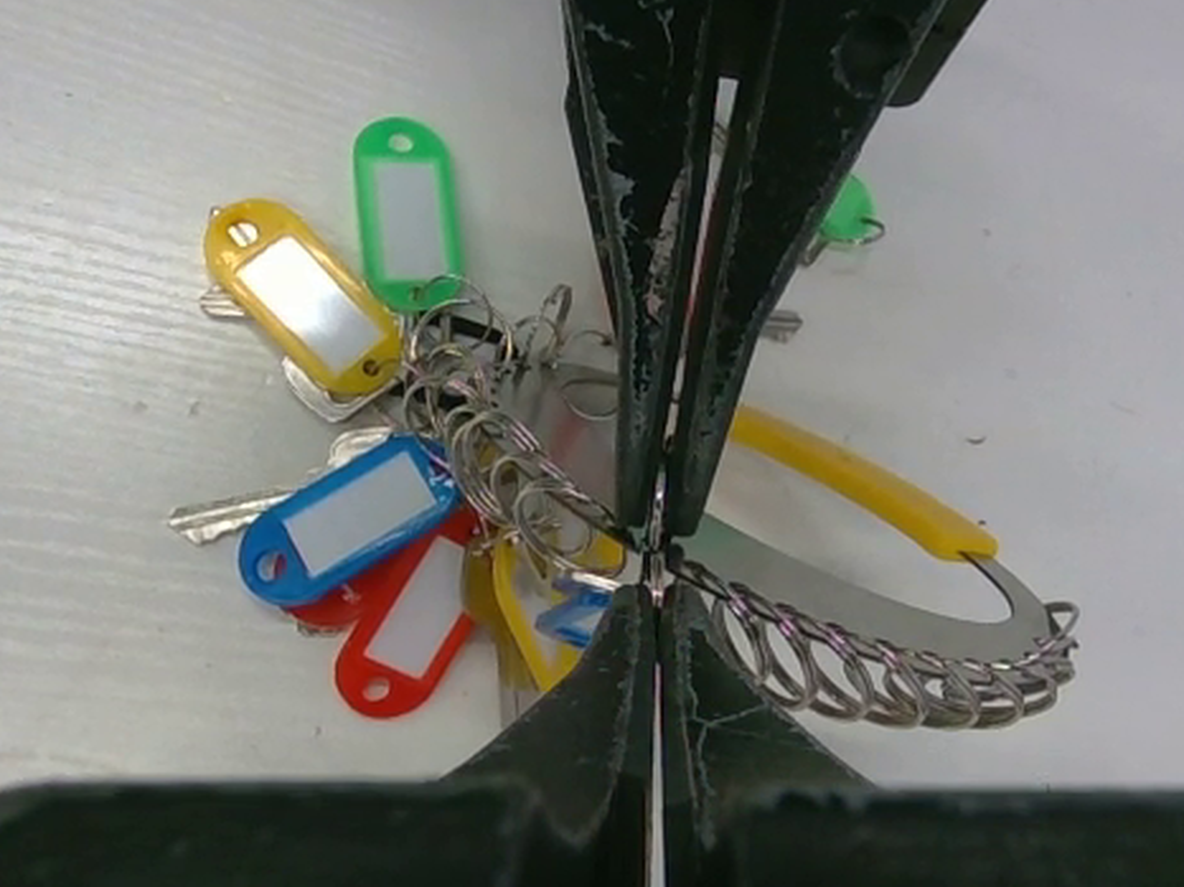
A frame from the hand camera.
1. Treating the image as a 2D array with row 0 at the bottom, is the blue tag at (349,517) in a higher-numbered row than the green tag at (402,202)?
no
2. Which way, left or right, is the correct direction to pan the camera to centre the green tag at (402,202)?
left
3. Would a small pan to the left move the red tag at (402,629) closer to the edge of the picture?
no
